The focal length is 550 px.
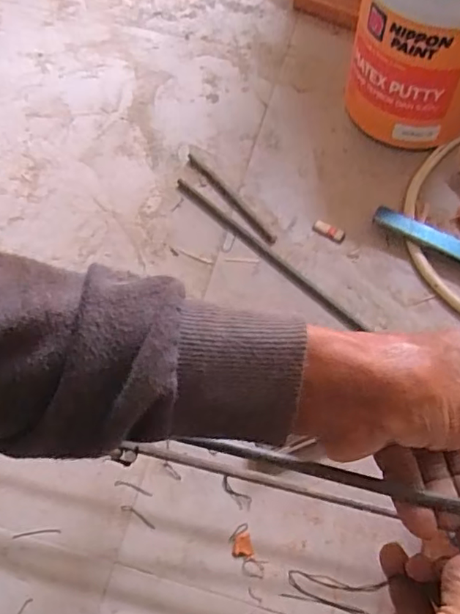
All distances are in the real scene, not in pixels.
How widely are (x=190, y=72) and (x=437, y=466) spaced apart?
560 millimetres

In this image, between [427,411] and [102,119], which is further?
[102,119]

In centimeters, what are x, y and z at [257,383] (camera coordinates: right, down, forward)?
(1.1, 3.2, 22.6)

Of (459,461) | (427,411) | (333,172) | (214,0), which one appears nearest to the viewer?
(427,411)

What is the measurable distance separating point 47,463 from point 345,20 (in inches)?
24.16

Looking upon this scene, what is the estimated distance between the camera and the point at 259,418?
0.764 feet

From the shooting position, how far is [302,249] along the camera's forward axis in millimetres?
573

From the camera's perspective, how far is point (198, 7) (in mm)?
735

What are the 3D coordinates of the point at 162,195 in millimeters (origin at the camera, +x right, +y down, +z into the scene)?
(-73, -118, 607)

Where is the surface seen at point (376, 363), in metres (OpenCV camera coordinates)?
(0.061, 0.024, 0.228)

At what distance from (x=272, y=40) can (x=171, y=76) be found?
0.133m

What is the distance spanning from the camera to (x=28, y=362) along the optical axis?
0.203 m

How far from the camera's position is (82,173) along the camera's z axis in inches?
24.62

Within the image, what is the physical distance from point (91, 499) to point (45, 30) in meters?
0.577

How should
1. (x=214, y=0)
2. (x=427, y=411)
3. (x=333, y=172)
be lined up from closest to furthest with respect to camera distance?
(x=427, y=411) → (x=333, y=172) → (x=214, y=0)

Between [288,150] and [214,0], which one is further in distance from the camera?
[214,0]

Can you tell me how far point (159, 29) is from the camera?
0.720 m

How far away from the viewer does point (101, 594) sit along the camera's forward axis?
42.8 centimetres

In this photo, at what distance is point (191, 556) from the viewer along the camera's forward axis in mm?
442

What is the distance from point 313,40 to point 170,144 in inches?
8.89

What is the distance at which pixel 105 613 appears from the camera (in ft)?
1.381

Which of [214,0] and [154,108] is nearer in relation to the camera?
[154,108]

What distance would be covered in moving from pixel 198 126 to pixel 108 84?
123mm
